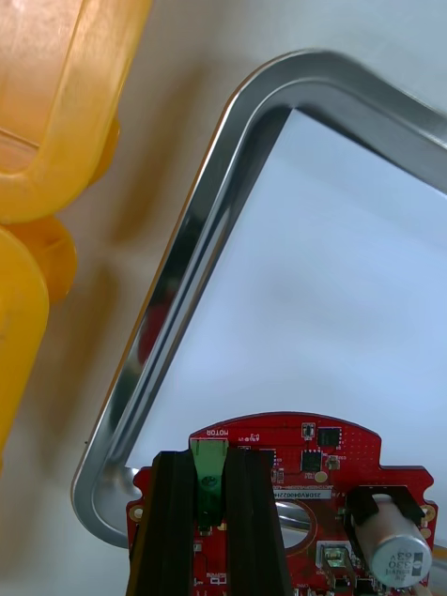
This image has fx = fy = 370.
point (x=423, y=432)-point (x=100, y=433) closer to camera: point (x=100, y=433)
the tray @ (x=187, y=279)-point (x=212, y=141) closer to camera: point (x=212, y=141)
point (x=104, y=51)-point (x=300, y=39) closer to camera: point (x=104, y=51)
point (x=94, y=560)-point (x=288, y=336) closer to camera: point (x=288, y=336)
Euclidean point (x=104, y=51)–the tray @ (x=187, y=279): 0.091 metres
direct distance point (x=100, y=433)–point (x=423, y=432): 0.198 metres
